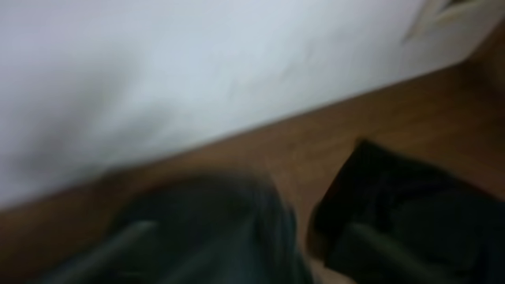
Question: Is the dark cloth at column 213, row 229 beyond where the jaws end up after a 500 mm advance along their pointing direction?
Answer: Nope

Question: How far should the hand move laterally to line up with the dark cloth at column 213, row 229?
Answer: 64 mm to the left, approximately.

